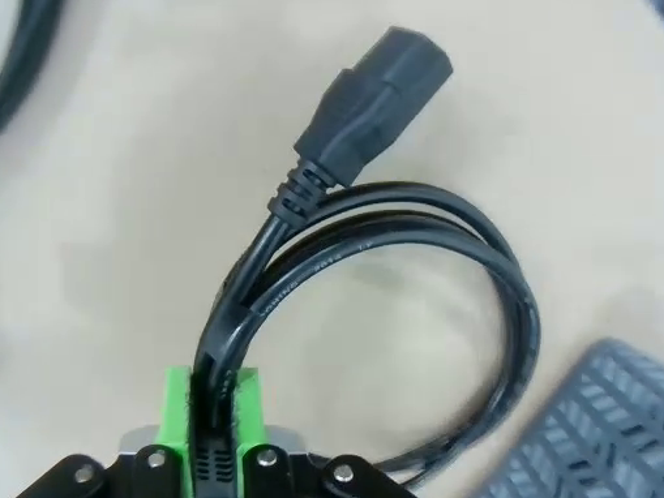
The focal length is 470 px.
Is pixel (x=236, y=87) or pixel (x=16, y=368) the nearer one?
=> pixel (x=236, y=87)
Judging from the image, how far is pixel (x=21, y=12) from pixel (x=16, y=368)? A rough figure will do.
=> about 0.16 meters
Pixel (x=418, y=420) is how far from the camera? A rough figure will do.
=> about 0.23 meters
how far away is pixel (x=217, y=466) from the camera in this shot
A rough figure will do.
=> about 0.12 meters
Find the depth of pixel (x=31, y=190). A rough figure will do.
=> about 0.16 meters
